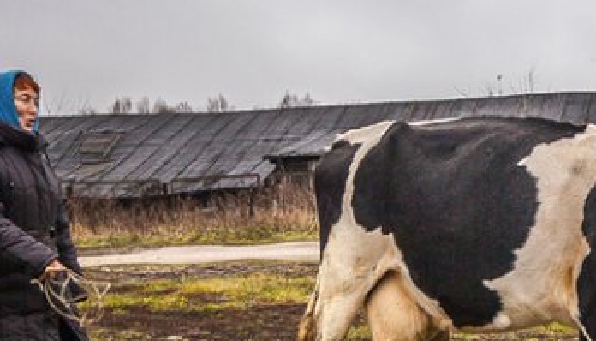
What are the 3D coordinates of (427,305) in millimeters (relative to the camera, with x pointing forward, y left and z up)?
(4859, -719, -754)

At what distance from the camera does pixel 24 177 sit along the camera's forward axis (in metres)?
4.70

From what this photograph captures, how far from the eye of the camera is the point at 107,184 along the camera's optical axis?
34104 mm

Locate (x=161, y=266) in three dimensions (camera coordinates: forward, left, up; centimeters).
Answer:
(1754, 259, -186)

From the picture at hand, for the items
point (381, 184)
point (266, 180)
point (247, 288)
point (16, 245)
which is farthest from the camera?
point (266, 180)

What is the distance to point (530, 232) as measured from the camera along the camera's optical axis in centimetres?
448

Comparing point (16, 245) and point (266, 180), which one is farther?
point (266, 180)

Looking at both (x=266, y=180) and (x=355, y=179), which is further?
(x=266, y=180)

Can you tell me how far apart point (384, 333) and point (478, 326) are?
56cm

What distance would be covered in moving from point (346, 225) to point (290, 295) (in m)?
7.13

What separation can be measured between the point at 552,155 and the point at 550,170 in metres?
0.11

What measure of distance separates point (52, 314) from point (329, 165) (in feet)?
5.76

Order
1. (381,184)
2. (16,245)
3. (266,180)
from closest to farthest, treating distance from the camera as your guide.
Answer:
(16,245), (381,184), (266,180)

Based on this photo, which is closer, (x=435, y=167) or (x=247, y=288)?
(x=435, y=167)

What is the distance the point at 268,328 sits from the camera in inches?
382

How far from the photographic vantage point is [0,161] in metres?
4.64

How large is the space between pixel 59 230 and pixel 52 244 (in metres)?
0.19

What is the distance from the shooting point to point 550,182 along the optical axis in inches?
179

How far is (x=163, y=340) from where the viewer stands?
914 centimetres

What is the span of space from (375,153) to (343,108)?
115 feet

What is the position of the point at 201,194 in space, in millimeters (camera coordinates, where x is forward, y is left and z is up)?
(32483, 3401, -876)

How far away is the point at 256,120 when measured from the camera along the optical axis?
39667mm

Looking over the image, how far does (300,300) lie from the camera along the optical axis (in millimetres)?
11794
